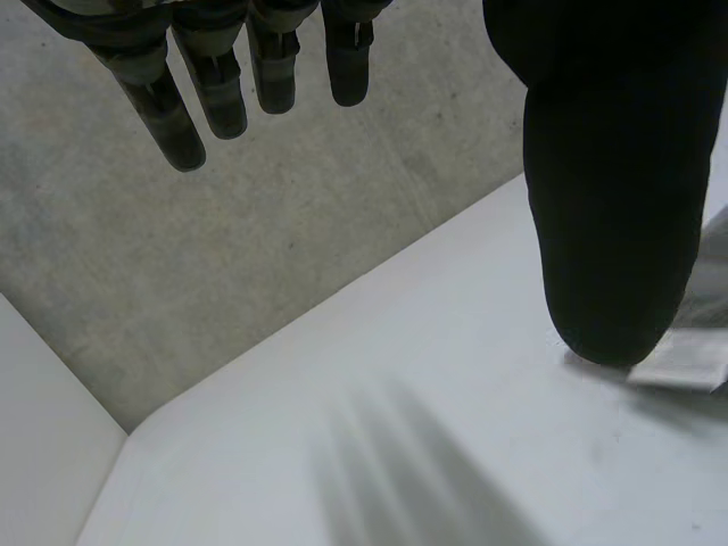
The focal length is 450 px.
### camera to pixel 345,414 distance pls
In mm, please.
396 millimeters from the camera.

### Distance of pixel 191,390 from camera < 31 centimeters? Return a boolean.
False

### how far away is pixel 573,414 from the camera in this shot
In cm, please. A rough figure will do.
Approximately 26 centimeters.

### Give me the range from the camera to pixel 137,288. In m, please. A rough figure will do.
0.64 meters, roughly.

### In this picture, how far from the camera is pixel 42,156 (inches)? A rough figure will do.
It's about 23 inches away.

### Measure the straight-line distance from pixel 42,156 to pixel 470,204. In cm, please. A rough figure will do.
Somewhere around 62 centimeters.

